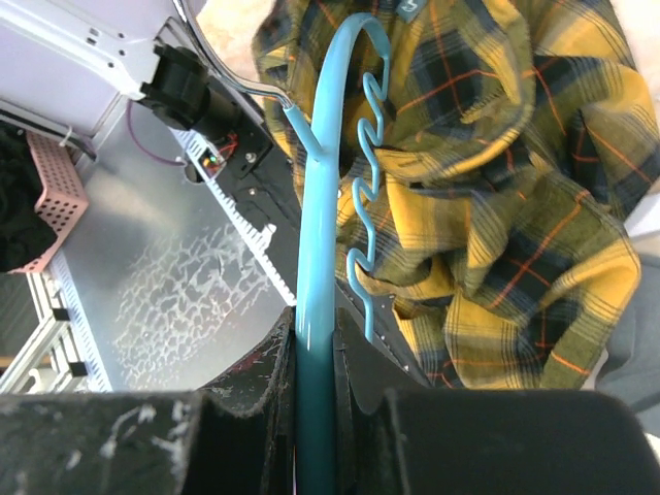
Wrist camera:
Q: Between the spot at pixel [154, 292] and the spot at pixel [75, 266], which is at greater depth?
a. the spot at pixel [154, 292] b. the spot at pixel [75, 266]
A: b
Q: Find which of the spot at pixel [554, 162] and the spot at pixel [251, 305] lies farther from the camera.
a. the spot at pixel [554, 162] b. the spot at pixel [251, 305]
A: b
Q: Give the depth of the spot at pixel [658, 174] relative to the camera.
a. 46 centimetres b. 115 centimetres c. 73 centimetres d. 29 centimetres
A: d
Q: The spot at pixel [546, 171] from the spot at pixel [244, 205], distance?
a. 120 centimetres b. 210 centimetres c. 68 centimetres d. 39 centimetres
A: d
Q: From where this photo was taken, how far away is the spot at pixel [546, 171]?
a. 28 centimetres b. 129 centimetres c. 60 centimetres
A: a
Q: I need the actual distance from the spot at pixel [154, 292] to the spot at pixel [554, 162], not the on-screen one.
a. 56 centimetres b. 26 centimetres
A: a
